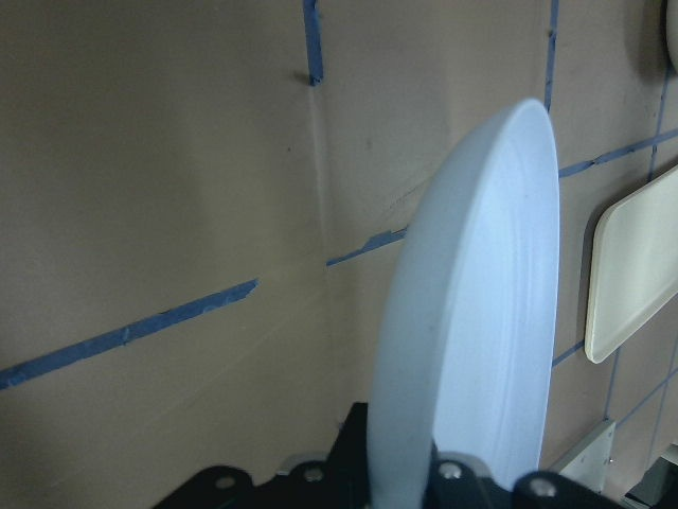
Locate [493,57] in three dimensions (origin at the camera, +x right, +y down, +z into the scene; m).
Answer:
(0.110, -0.148, 0.375)

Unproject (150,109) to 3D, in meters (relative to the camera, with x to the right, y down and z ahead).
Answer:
(-0.097, -0.071, 0.244)

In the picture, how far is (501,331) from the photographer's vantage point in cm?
23.4

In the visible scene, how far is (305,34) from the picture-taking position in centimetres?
28.1

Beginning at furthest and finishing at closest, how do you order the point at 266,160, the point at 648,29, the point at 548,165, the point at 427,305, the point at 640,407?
the point at 640,407
the point at 648,29
the point at 266,160
the point at 548,165
the point at 427,305

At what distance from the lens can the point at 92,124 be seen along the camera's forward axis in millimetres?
231

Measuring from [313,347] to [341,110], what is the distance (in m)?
0.167

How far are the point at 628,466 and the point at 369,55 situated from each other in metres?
0.952

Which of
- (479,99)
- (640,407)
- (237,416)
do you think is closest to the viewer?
(237,416)

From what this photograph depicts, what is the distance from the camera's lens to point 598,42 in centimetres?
45.3

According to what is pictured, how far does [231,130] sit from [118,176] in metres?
0.064

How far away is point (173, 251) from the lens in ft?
0.903

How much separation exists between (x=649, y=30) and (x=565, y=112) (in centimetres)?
15.0

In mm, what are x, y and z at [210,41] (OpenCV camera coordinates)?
(-70, -107, 251)

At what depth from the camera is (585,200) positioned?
533 millimetres

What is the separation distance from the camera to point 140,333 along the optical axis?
0.916 ft

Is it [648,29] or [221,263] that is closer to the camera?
[221,263]

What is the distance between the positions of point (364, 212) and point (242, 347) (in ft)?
0.405

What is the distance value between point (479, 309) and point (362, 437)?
0.108m

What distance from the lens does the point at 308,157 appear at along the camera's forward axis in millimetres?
307

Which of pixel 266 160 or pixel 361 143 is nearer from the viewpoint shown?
pixel 266 160

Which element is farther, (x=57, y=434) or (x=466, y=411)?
(x=57, y=434)

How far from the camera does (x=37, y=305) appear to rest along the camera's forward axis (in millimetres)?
242
